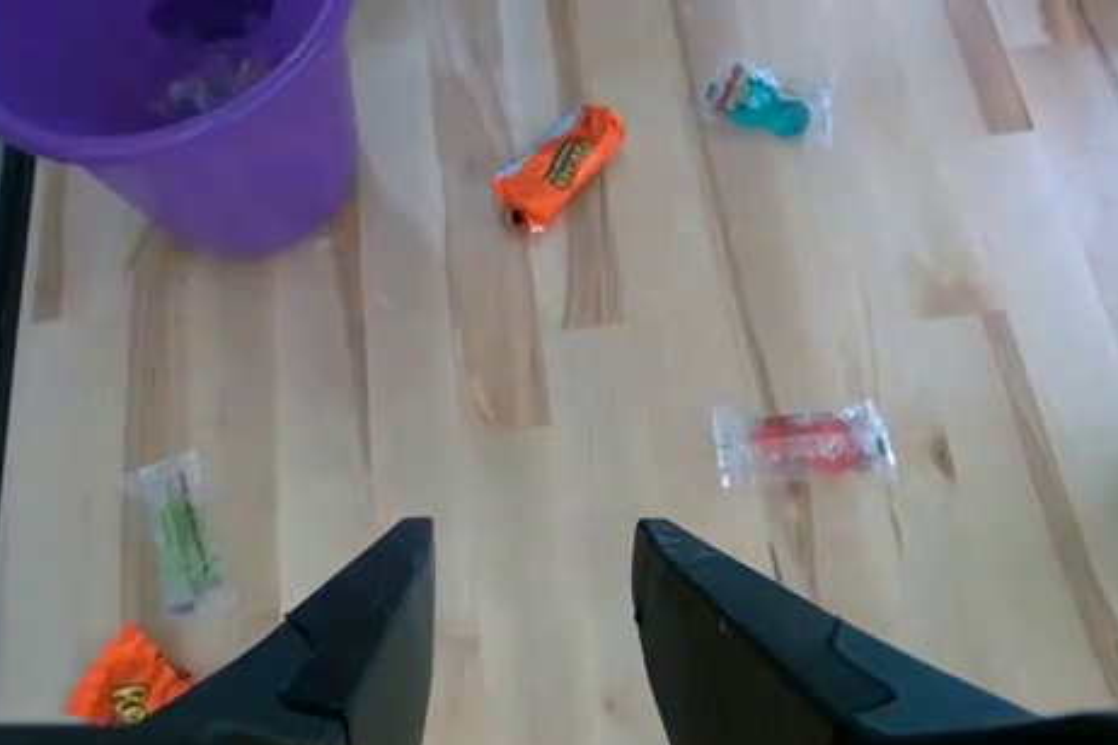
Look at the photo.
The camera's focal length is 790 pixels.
> So how far away from us is the orange packet at pixel (545, 177) in this picture?
The orange packet at pixel (545, 177) sits about 0.397 m away.
> Could you tell me the width of the orange packet at pixel (545, 177)?
Looks like 0.032 m.
> How big is the orange packet at pixel (545, 177) along its longest side?
I'd put the orange packet at pixel (545, 177) at 0.080 m.
